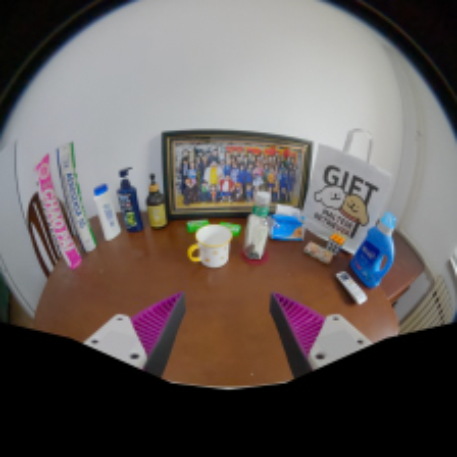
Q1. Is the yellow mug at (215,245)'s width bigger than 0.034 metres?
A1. Yes

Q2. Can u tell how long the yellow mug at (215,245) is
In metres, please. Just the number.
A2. 0.116

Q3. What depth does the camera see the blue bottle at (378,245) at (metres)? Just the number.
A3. 0.387

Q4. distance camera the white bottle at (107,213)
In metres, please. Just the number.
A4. 0.509

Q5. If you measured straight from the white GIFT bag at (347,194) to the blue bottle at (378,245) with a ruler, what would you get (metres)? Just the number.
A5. 0.211

